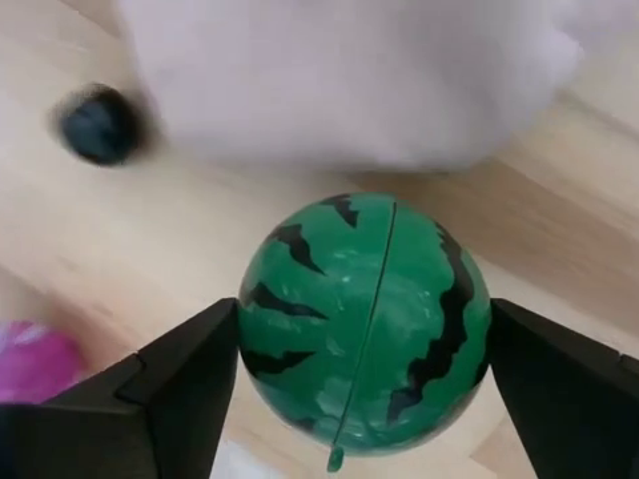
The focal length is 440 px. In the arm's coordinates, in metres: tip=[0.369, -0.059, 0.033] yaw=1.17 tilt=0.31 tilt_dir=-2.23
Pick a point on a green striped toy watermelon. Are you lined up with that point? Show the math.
Green striped toy watermelon: pixel (365, 319)
Going straight down, the gripper lands at: (371, 316)
Offset right in the image ≈ 0.003 m
Offset up in the image ≈ 0.009 m
Image right, in the arm's axes = (cos(yaw), sin(yaw)) = (cos(1.17), sin(1.17)) = (0.390, 0.921)
Image up, in the arm's axes = (-sin(yaw), cos(yaw)) = (-0.921, 0.390)
Move = offset right × image right + offset up × image up = 0.003 × (0.390, 0.921) + 0.009 × (-0.921, 0.390) = (-0.007, 0.006) m
Goal = tip + move = (0.369, -0.059) + (-0.007, 0.006) = (0.362, -0.053) m
Distance to move = √((-0.007)² + 0.006²) = 0.009 m
Lined up (within 0.02 m)? 0.009 < 0.02, so yes
